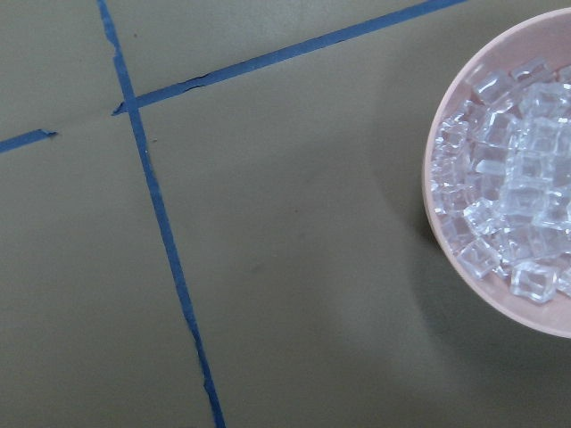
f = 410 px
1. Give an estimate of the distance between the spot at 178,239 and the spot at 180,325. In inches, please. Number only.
3.0
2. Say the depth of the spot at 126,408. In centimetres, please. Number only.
36.7
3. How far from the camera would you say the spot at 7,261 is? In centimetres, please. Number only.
37.6
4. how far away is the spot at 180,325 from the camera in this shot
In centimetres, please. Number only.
36.3
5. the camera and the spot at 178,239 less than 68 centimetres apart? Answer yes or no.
yes
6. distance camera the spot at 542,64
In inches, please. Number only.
11.6
